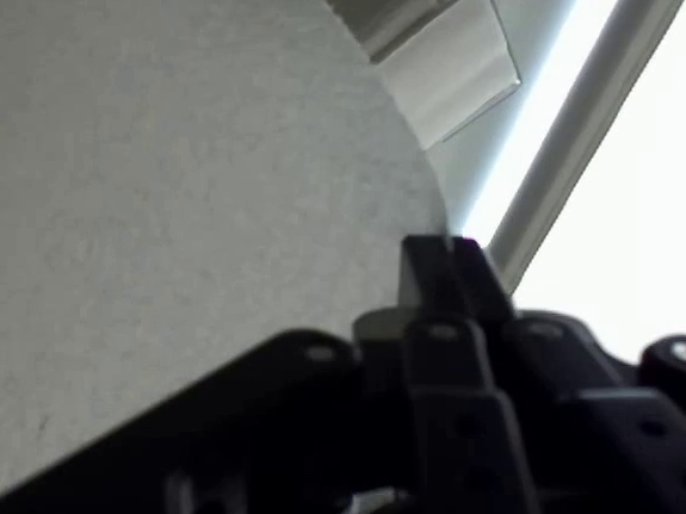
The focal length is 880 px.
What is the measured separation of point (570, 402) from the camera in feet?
0.353

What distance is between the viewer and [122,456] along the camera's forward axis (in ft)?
0.322

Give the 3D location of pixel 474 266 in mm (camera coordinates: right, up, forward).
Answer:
(23, -1, 154)

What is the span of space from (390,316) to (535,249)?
1.782 feet

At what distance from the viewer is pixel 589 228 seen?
0.644 metres

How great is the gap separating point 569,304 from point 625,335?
46 mm

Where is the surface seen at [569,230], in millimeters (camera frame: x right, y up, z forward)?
(165, 20, 655)

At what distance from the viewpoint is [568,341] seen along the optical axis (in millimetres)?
129

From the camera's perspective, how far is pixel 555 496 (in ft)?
0.330

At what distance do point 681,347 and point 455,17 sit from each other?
0.916ft

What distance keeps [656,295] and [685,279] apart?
2.8cm

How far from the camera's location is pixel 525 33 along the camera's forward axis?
0.551 m

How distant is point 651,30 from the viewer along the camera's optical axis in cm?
54.0

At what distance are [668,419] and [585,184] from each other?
0.549m

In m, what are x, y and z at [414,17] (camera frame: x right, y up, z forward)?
(0.031, 0.104, 0.376)

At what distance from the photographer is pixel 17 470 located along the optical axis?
18.3cm

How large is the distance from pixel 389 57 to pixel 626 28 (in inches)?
9.30

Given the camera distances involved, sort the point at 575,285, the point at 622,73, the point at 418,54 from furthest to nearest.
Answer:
the point at 575,285
the point at 622,73
the point at 418,54

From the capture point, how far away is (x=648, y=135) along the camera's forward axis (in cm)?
58.1

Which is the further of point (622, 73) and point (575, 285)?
point (575, 285)

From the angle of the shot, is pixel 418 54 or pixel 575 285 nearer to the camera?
pixel 418 54

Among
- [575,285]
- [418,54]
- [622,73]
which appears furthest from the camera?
[575,285]
